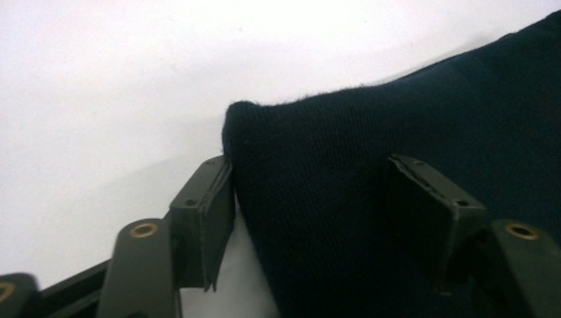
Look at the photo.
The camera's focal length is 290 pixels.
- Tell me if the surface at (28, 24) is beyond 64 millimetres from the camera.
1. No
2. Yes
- 2. Yes
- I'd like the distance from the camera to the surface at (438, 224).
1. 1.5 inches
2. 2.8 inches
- 2. 2.8 inches
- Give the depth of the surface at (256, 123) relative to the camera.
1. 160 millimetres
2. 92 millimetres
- 2. 92 millimetres
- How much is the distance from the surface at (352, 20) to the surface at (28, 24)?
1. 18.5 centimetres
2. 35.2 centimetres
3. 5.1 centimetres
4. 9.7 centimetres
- 1. 18.5 centimetres
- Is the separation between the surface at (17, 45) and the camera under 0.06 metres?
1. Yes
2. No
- 2. No
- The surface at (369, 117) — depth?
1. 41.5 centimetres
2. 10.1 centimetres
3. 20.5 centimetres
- 2. 10.1 centimetres
